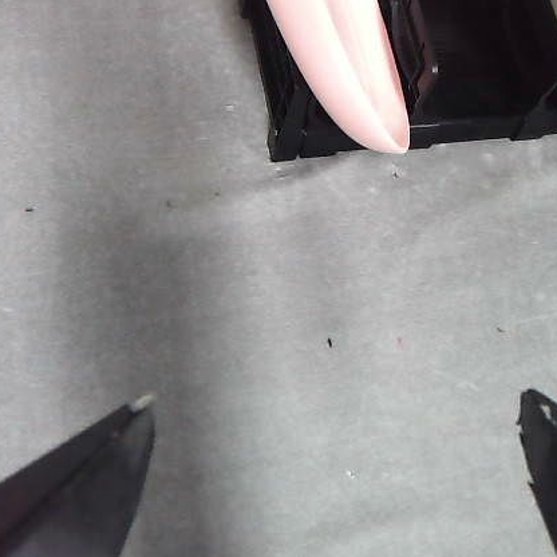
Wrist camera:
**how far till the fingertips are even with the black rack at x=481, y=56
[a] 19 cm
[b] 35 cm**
[b] 35 cm

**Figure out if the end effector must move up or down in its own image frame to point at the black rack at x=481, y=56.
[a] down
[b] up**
[b] up

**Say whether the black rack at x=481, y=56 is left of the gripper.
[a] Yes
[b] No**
[b] No

